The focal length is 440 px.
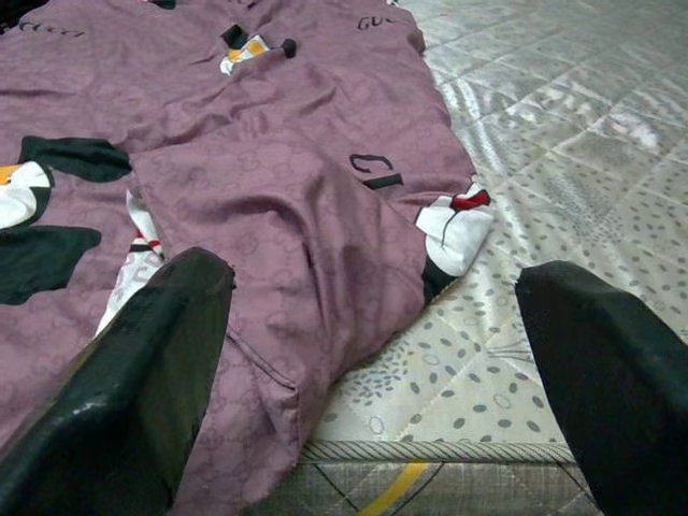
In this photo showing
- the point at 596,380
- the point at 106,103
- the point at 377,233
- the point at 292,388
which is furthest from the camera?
the point at 106,103

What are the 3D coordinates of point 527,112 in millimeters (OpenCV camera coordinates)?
(242, -188, 578)

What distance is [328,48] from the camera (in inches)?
25.01

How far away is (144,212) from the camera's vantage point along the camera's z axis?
1.021 ft

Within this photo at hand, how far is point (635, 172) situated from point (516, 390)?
345 mm

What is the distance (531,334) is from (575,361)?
20 mm

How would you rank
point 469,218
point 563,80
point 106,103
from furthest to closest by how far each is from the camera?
point 563,80 > point 106,103 > point 469,218

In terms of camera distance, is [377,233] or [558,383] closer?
[558,383]

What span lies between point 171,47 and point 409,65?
341 millimetres

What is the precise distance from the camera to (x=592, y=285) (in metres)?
0.081

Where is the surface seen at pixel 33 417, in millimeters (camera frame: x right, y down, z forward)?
(-37, 20, 53)

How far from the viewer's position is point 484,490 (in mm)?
261

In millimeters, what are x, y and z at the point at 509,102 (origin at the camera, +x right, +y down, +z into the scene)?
(225, -207, 595)

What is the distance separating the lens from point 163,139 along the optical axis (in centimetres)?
45.0

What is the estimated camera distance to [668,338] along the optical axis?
0.213ft

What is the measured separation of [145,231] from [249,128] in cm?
19.4

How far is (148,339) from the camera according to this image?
2.48 inches

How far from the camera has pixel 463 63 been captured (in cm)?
68.3

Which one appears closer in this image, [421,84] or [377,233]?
[377,233]

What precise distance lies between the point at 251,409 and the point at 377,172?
25.9 cm

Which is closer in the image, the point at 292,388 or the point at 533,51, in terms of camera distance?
the point at 292,388

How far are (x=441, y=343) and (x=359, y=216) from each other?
10.8cm

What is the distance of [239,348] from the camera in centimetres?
21.6
